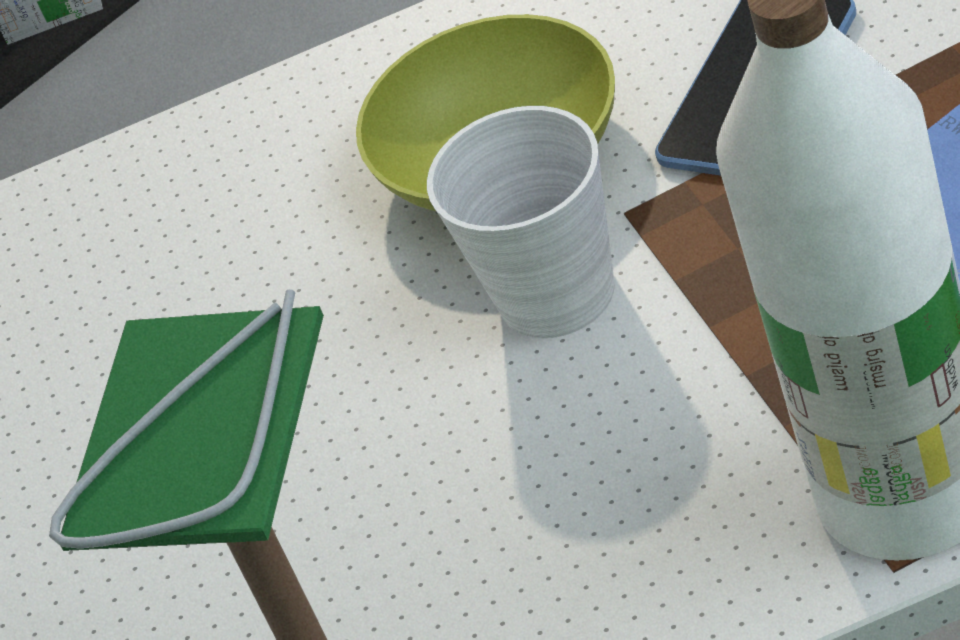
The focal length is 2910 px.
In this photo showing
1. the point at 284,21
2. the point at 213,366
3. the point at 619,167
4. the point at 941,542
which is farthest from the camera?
the point at 284,21

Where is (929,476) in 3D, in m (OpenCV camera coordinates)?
(0.202, 0.070, 1.310)

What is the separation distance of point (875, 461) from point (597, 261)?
0.781 feet

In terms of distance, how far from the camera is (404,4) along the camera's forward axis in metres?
2.725

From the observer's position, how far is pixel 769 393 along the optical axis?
1442mm

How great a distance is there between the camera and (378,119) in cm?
162.1

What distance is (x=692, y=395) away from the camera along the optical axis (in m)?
1.457

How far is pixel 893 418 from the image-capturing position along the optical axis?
4.197 feet

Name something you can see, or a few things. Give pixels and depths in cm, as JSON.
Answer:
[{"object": "bowl", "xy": [476, 88], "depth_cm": 164.6}, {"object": "cup", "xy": [518, 184], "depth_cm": 152.2}]

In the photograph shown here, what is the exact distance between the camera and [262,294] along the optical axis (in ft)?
5.223

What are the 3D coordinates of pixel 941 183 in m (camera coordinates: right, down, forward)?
(0.237, -0.070, 1.497)

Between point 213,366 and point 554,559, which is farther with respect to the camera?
point 554,559

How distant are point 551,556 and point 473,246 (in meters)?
0.164

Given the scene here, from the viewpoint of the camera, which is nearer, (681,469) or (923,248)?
(923,248)

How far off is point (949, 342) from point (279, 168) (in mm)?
514

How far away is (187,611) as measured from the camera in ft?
4.748

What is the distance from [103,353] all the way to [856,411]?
19.21 inches

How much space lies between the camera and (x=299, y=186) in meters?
1.645
